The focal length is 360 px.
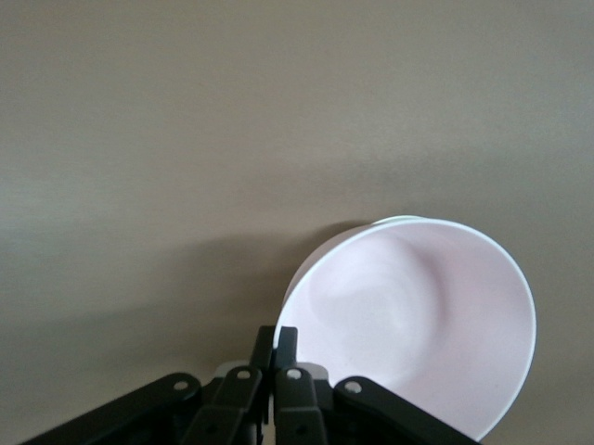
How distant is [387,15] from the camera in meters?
0.267

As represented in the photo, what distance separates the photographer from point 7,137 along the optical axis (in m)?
0.224

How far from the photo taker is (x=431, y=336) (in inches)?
9.34

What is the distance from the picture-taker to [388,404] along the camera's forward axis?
10.4 cm

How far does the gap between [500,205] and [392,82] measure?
0.138 metres

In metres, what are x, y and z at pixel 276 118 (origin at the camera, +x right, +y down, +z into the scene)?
(-0.017, -0.078, 0.259)

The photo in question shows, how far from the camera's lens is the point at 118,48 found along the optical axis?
0.233 m

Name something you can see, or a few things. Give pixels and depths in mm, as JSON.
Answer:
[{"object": "pale pink bowl", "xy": [418, 315], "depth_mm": 245}]

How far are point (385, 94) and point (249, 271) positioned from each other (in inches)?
6.64

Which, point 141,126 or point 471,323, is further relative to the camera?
point 141,126

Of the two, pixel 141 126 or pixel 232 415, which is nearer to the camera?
pixel 232 415

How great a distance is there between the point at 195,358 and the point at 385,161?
20.4 centimetres

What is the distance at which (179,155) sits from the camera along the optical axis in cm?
24.7

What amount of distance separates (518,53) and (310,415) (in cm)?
32.9

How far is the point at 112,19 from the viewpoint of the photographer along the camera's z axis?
0.759 ft

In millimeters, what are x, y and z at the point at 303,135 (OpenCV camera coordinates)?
(2, -67, 264)

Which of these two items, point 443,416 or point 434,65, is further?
point 434,65

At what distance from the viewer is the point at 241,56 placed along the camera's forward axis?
25.0 cm
